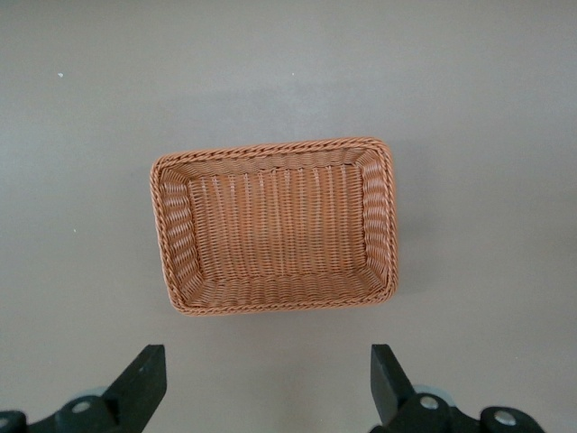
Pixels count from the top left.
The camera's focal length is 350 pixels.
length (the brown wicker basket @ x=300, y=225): 34.1 cm
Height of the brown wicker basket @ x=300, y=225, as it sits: 5.8 cm
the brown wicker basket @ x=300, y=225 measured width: 24.2 cm
